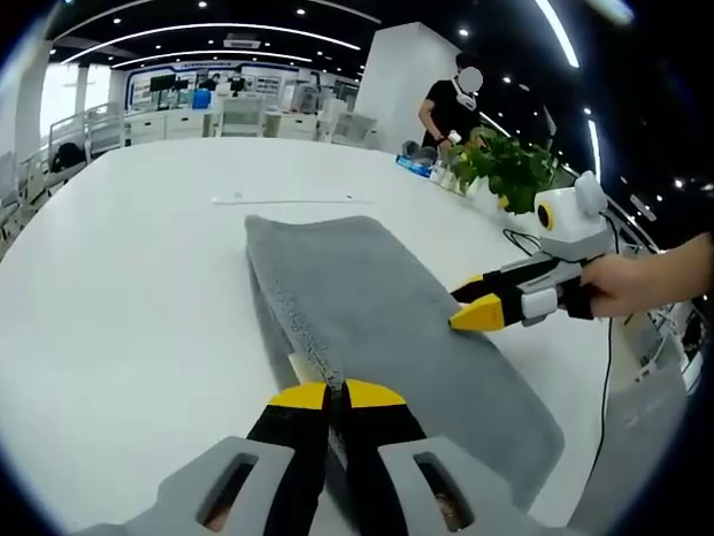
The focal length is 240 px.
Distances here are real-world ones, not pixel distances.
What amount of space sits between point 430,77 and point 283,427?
349.9 cm

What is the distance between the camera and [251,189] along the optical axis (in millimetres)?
373

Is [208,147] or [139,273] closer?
[139,273]

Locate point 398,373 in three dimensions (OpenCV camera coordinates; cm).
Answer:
(2.6, 6.6, 14.2)

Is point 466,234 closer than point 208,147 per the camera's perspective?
Yes

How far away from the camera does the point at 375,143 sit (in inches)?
110.83

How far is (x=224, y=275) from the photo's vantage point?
20.6cm

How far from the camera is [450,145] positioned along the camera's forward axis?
3.987 feet

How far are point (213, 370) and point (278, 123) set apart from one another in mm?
2633

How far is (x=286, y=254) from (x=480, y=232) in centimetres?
48.2

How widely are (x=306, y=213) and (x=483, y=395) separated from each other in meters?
0.32

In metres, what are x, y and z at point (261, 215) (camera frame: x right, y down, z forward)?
(-0.130, -0.072, 0.310)

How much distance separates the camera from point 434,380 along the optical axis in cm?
14.3

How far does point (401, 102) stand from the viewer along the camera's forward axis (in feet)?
8.38

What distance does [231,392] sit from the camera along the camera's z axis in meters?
0.13

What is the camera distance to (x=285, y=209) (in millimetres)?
340
